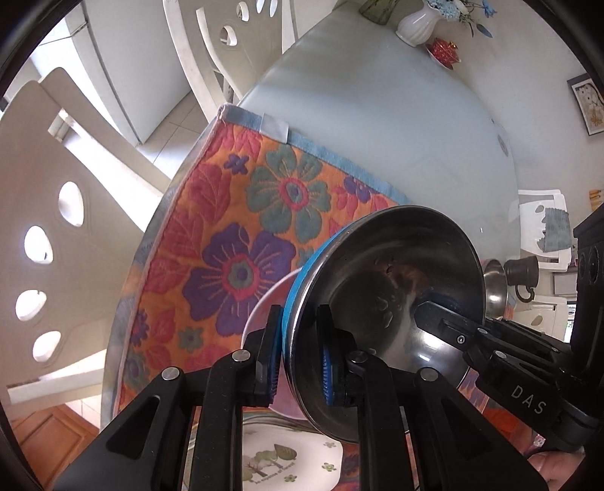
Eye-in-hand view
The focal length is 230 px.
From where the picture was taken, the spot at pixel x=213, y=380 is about 6.3cm away.
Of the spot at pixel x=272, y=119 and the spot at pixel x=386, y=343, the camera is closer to the spot at pixel x=386, y=343.
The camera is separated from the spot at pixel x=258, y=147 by 26.7cm.
